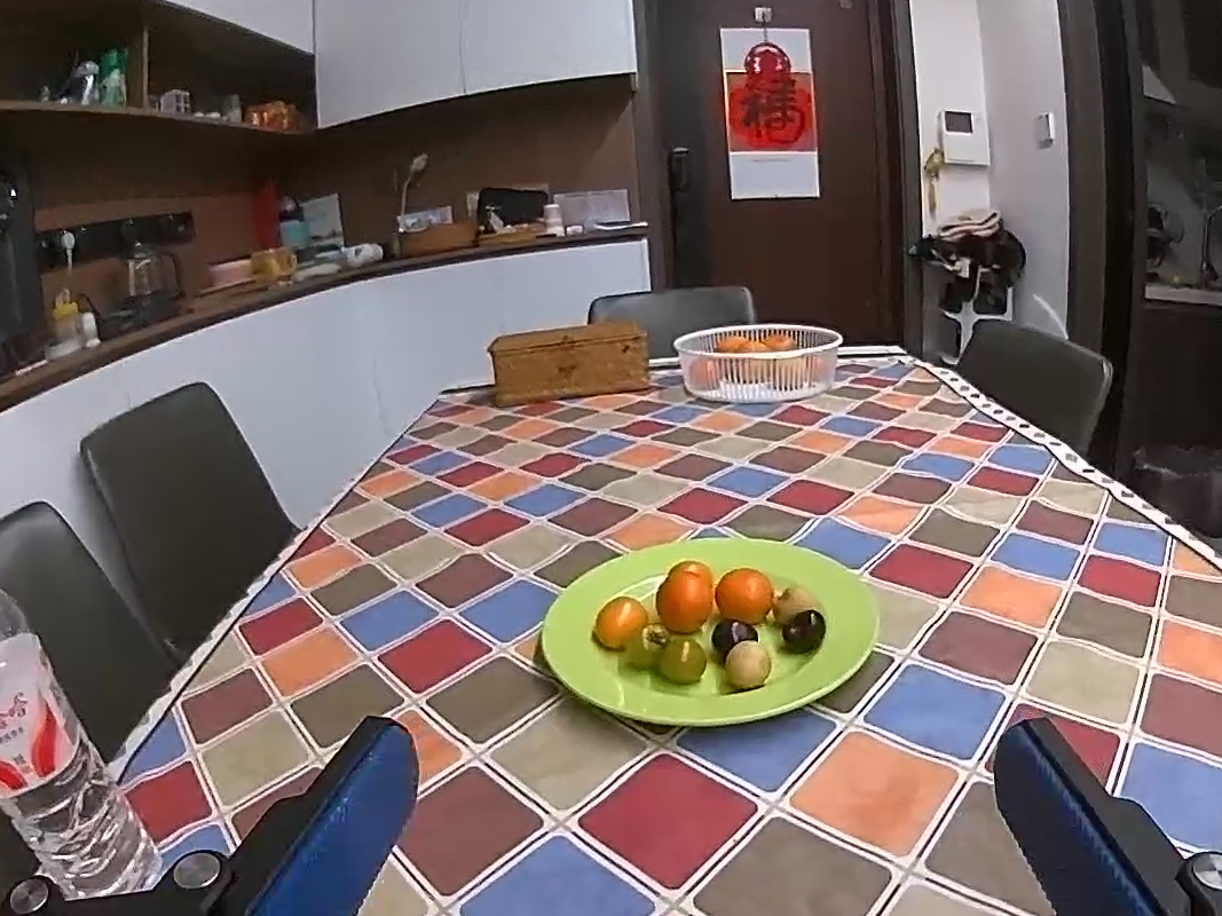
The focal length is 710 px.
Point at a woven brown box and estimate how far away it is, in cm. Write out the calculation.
Position in the image: (596, 356)
Edge pixels: (494, 372), (647, 352)
Apparent size = √((647 - 494)² + (372 - 352)²) = 154 px
True size ≈ 25.0 cm
Distance = focal length × true size / apparent size = 710 × 25.0 / 154 = 115.3 cm
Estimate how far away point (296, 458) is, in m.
1.483
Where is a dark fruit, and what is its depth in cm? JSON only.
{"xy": [805, 631], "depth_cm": 43.6}
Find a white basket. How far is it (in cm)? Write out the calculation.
Position in the image: (793, 372)
Edge pixels: (680, 363), (837, 363)
Apparent size = 837 - 680 = 157 px
True size ≈ 23.8 cm
Distance = focal length × true size / apparent size = 710 × 23.8 / 157 = 107.6 cm
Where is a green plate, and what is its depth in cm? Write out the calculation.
Position in the image: (583, 666)
Edge pixels: (542, 632), (876, 632)
Apparent size = 876 - 542 = 334 px
True size ≈ 21.7 cm
Distance = focal length × true size / apparent size = 710 × 21.7 / 334 = 46.1 cm
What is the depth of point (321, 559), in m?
0.624
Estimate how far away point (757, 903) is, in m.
0.278
